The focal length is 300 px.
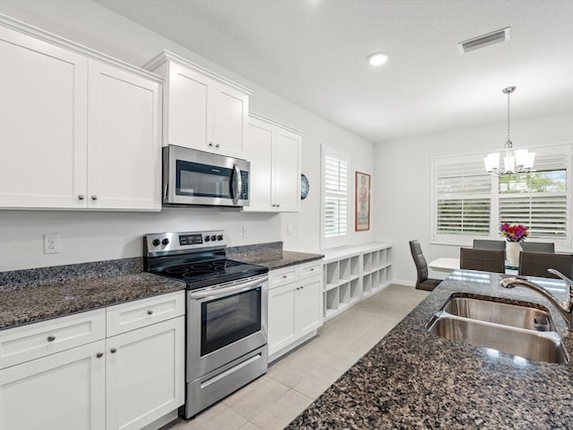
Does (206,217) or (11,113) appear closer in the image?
(11,113)

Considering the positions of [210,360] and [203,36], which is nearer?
[210,360]

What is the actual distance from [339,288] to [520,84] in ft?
10.5

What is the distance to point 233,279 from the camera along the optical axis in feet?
6.92

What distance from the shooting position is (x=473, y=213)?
4.79m

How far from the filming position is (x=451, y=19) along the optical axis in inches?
85.8

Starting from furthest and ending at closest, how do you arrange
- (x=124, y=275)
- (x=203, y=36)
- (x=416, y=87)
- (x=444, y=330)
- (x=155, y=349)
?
(x=416, y=87) → (x=203, y=36) → (x=124, y=275) → (x=155, y=349) → (x=444, y=330)

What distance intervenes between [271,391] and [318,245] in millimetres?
2227

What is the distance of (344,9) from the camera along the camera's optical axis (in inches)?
81.9

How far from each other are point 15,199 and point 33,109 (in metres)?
0.48

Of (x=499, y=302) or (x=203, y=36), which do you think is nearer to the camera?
(x=499, y=302)

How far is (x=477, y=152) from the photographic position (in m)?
4.77

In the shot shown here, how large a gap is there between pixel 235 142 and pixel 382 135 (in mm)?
3638

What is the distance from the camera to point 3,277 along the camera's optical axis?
165cm

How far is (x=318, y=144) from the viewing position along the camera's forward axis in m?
4.29

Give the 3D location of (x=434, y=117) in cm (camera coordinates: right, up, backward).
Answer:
(216, 142, -432)

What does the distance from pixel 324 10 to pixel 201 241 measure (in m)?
2.00

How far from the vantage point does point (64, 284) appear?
1.79m

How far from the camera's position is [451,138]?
501cm

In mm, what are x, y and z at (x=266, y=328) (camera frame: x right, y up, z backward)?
(-166, -933, -2421)

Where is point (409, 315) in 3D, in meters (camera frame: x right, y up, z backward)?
(0.54, -0.44, -1.30)

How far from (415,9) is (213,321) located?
258cm

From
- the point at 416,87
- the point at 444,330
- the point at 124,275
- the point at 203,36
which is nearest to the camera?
the point at 444,330
